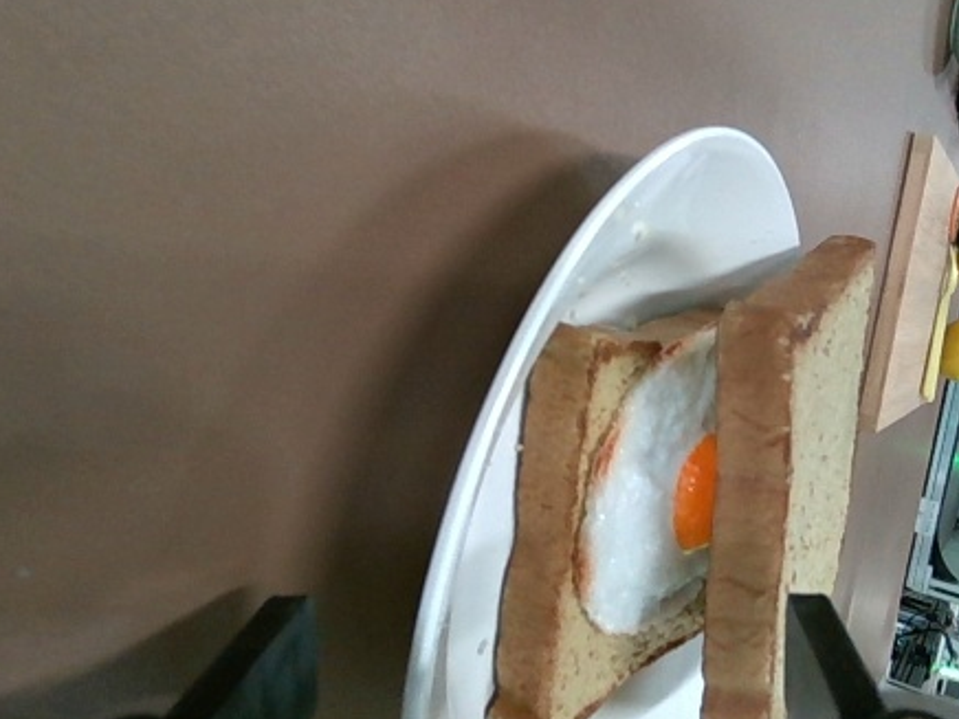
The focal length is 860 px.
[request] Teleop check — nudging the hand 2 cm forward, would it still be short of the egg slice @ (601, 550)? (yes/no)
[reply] yes
